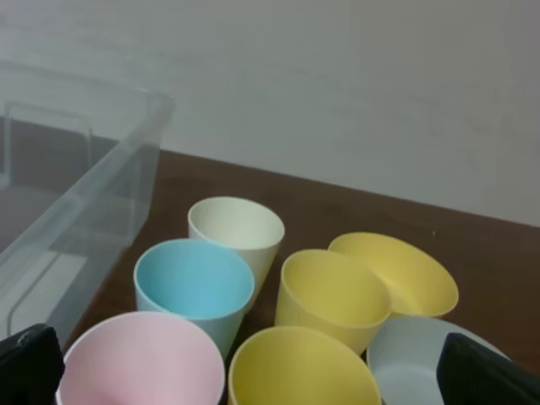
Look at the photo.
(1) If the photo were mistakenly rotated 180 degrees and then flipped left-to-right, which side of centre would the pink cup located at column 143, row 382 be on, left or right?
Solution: left
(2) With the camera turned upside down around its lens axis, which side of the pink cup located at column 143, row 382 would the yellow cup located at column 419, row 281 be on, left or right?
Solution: left
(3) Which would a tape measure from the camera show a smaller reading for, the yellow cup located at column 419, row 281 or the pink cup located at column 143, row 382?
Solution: the pink cup
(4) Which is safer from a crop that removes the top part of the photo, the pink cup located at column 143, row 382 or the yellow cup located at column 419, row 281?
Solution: the pink cup
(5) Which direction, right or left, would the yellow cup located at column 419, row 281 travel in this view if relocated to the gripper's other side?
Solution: left
